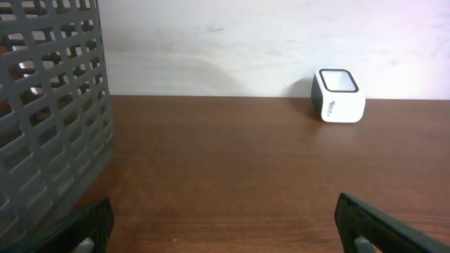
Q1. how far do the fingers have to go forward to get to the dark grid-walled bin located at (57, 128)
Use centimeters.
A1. 14 centimeters

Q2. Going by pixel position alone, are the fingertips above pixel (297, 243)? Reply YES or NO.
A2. YES

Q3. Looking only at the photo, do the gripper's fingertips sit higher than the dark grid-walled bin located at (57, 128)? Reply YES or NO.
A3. NO

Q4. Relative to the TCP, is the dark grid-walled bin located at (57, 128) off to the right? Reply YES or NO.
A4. NO

